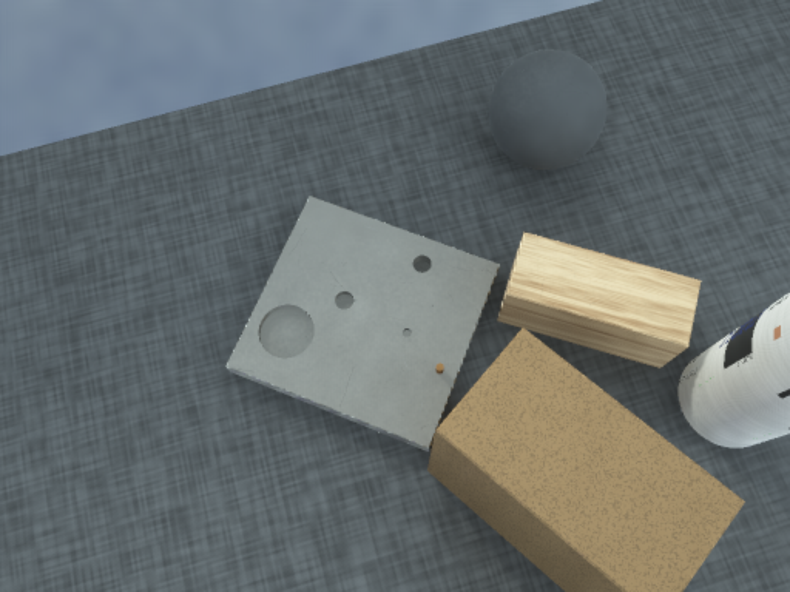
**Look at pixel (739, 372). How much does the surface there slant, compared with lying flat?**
90 deg

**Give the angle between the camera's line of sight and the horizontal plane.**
71 deg

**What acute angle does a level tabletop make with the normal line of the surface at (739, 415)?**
0 deg

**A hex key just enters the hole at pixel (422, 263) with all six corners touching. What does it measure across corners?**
1 cm

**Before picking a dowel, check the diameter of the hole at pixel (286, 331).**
3 cm

